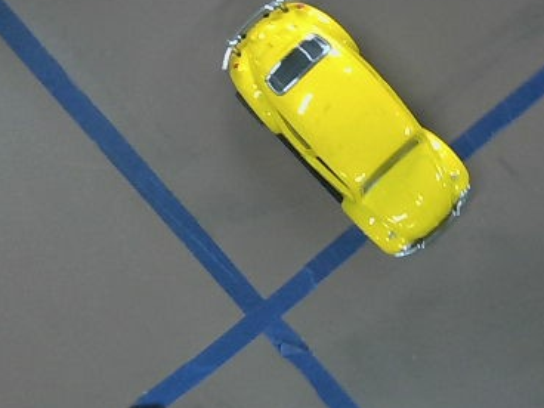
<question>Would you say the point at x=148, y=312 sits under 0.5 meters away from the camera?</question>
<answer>Yep</answer>
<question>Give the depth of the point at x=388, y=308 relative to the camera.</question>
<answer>0.296 meters</answer>
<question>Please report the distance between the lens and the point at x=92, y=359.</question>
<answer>0.292 meters</answer>
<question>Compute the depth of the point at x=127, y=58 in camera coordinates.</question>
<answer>0.272 meters</answer>
